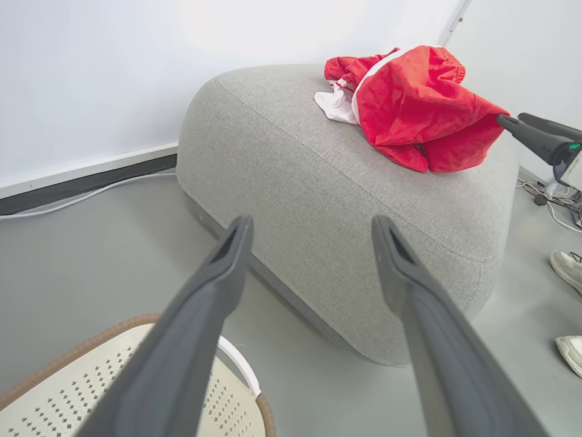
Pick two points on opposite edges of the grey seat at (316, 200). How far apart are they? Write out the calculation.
True size ≈ 47.0 cm
Endpoints: (178, 145), (495, 273)
Size in pixels = sqrt((495 - 178)^2 + (273 - 145)^2) = 342 px
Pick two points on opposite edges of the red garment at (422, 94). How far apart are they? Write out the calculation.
True size ≈ 14.4 cm
Endpoints: (370, 144), (457, 61)
Size in pixels = sqrt((457 - 370)^2 + (144 - 61)^2) = 120 px
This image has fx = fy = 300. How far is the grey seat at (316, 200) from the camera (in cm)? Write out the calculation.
Depth = focal length * true size / size in pixels = 300 * 47.0 / 342 = 41.2 cm
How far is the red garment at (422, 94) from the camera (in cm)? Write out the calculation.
Depth = focal length * true size / size in pixels = 300 * 14.4 / 120 = 36.0 cm
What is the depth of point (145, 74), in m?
0.496
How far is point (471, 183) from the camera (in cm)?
39.7
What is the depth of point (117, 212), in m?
0.532
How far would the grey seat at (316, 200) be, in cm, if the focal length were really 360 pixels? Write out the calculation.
Depth = focal length * true size / size in pixels = 360 * 47.0 / 342 = 49.5 cm
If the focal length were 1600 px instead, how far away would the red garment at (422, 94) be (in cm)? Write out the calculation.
Depth = focal length * true size / size in pixels = 1600 * 14.4 / 120 = 192.0 cm
